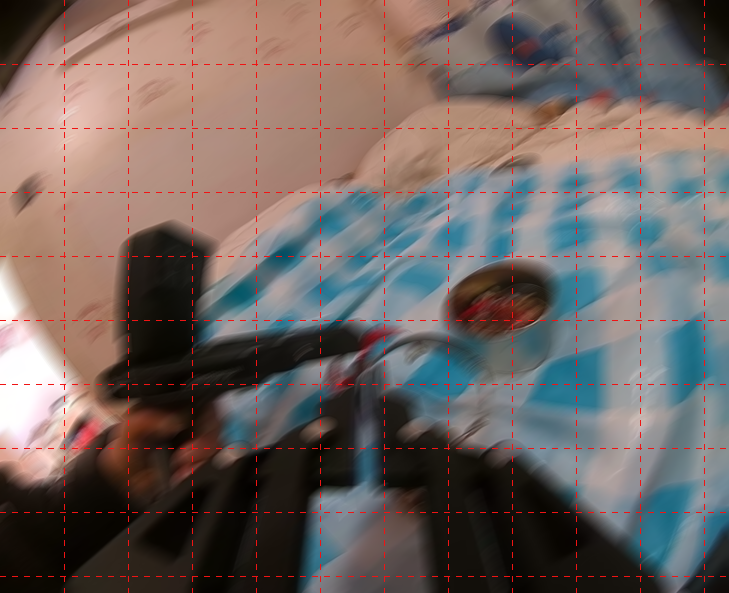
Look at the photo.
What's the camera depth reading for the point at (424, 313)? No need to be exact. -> 305 millimeters.
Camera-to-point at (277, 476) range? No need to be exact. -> 60 millimeters.
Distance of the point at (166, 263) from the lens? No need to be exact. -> 135 millimeters.
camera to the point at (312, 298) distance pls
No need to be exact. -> 476 millimeters.
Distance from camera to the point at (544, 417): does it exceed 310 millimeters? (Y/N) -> N.
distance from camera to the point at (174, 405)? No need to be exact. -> 133 millimeters.
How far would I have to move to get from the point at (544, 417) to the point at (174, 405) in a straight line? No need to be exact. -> 230 millimeters.
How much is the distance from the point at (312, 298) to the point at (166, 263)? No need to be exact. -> 342 millimeters.
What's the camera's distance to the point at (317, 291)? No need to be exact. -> 486 millimeters.
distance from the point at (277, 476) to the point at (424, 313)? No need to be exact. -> 262 millimeters.
